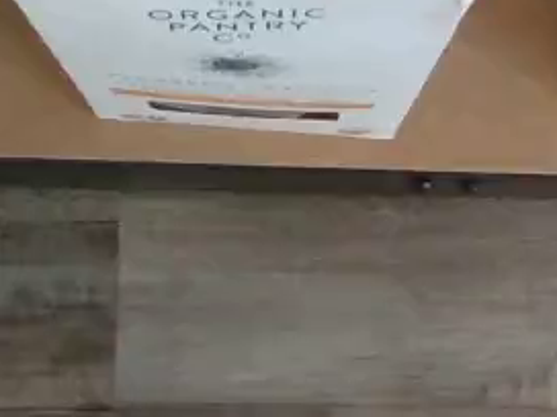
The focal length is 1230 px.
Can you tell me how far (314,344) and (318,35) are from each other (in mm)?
233

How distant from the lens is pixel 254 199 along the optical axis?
0.567m

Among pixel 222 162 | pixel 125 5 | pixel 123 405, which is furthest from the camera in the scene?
pixel 123 405

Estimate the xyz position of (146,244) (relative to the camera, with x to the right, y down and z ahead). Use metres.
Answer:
(-0.061, 0.016, 0.563)

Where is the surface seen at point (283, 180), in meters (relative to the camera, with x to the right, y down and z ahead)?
(0.002, -0.013, 0.564)

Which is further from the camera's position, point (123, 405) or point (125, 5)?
point (123, 405)

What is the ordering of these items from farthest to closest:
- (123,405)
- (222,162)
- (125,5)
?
(123,405), (222,162), (125,5)

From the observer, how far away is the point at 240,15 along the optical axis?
0.336 m

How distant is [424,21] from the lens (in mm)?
339

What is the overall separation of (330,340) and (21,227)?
0.496 feet

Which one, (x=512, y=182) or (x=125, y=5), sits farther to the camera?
(x=512, y=182)

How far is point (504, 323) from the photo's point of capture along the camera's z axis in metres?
0.559

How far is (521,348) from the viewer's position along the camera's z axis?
55.8cm

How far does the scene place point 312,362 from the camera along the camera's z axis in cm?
55.6

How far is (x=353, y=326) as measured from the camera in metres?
0.559

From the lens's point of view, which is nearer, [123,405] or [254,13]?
[254,13]

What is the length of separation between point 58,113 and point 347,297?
15.8 centimetres

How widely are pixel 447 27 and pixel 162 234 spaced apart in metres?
0.249

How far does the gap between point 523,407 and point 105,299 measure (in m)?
0.194

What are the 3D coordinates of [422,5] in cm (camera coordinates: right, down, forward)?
(3.8, -5.3, 32.7)

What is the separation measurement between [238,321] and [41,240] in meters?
0.098

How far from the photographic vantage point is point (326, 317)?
55.9 cm

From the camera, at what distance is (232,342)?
557 mm
